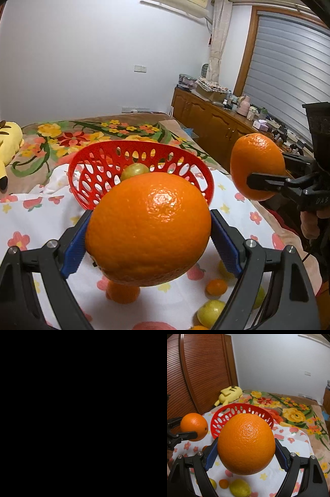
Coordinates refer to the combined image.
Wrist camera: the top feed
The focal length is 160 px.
Q: What's the depth of the red basket at [103, 165] in this frame in centimeters? Number only.
A: 30.7
Q: Which is more close to camera, the floral cloth at [35, 228] or the orange at [149, 228]?
A: orange
Q: How far is point [150, 189] from me, looking through this camera in centimeters? Number only.
A: 8.7
Q: Please estimate how far the red basket at [103, 165] lies from point [252, 256]. (in centimeters) Number only.
A: 30.5
Q: Tell me the distance from the viewpoint to point [104, 107]. (in centimeters) Number only.
A: 186.0
Q: Need to know if point [106, 122] is further from the camera than point [212, 218]. (yes/no)
A: yes
Q: Checking: how far is point [128, 205] from my camera right now in centimeters? Number only.
A: 8.0
